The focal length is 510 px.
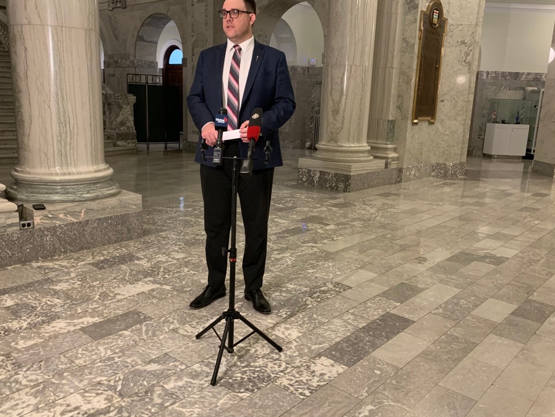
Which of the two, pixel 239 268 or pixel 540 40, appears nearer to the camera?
pixel 239 268

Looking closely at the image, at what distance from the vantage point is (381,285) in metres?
4.26

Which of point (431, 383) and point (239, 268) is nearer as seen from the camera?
point (431, 383)

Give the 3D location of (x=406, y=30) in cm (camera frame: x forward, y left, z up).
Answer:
(931, -234, 321)

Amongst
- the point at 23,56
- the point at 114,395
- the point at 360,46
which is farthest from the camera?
the point at 360,46

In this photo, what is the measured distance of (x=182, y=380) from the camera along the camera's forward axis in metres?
2.70

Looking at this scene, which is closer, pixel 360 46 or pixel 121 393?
pixel 121 393

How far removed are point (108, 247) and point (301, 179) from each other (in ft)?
14.6

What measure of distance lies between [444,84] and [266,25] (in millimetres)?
4426

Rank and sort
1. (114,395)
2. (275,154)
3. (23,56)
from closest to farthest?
1. (114,395)
2. (275,154)
3. (23,56)

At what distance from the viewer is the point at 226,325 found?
2.87 metres

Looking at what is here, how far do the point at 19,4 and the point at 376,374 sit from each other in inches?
162

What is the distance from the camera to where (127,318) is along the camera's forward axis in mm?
3399

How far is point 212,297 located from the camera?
3664 millimetres

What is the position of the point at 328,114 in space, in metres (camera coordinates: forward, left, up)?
(8.47, -0.83, 1.54)

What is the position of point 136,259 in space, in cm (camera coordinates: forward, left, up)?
(458, 127, -46)

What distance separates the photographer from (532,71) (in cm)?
1577

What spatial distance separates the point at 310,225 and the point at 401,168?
404cm

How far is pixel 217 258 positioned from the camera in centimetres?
356

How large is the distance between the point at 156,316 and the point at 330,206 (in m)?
4.10

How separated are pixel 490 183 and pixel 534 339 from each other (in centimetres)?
713

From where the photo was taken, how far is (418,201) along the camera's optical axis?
25.8 feet

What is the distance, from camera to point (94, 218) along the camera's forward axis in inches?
188
